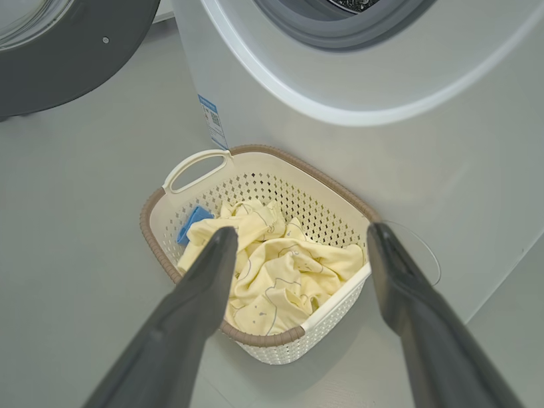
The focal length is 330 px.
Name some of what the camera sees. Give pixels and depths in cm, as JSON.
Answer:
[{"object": "heaped clothes", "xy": [277, 266], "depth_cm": 39.5}, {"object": "washing machine", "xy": [444, 153], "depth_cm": 28.1}, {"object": "basket", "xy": [289, 199], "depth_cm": 51.9}]

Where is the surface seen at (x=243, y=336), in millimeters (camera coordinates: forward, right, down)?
(304, -25, 119)

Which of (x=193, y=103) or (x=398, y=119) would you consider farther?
(x=193, y=103)

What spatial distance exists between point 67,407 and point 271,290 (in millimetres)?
287

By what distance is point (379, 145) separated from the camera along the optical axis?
13.29 inches

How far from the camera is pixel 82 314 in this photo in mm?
496

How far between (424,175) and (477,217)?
0.202ft

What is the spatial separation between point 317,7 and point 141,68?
2.937 feet

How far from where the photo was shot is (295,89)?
0.419m

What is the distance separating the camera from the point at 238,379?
0.412 meters

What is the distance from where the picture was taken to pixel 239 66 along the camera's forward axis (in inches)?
18.17

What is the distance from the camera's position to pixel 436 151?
0.286m

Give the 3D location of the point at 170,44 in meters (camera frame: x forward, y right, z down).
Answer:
(1.198, -0.365, -0.577)

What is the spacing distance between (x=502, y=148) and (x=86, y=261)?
1.939 ft

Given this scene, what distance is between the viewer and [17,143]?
2.719ft

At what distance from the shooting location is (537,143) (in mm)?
215

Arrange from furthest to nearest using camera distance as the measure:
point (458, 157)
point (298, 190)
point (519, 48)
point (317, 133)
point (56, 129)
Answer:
point (56, 129), point (298, 190), point (317, 133), point (458, 157), point (519, 48)

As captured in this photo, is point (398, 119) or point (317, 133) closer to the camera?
point (398, 119)
